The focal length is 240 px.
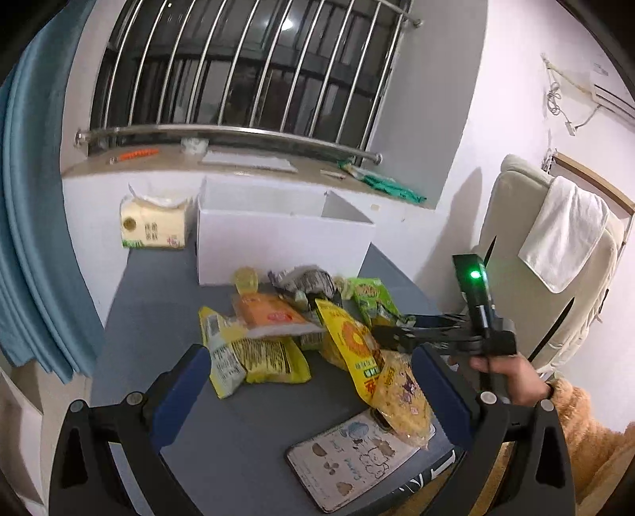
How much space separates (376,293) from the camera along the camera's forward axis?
41.2 centimetres

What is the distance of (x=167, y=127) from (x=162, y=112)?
8.4 cm

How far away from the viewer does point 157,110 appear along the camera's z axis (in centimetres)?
62.6

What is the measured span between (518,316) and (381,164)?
877 mm

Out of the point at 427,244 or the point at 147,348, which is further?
the point at 427,244

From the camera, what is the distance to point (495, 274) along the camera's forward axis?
27.01 inches

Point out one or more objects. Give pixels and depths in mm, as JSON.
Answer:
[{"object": "tissue pack", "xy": [155, 226], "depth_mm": 358}, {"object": "yellow bag", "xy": [353, 341], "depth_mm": 247}, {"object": "gray table", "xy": [159, 318], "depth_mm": 267}, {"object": "white box", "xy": [284, 245], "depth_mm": 358}]

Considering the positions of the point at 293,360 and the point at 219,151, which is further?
the point at 219,151

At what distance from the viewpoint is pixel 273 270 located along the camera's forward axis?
14.83 inches

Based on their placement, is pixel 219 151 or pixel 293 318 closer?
pixel 293 318

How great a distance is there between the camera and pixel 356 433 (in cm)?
20.2

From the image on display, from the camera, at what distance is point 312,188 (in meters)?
0.530

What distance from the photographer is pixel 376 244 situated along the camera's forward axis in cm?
77.5

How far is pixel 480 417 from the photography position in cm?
5.5

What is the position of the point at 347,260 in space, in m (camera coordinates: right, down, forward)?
(0.059, -0.025, 0.423)

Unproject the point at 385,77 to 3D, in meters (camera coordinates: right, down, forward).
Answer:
(0.358, -0.976, 0.876)

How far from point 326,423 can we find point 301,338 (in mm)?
102

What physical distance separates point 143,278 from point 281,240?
0.228 meters
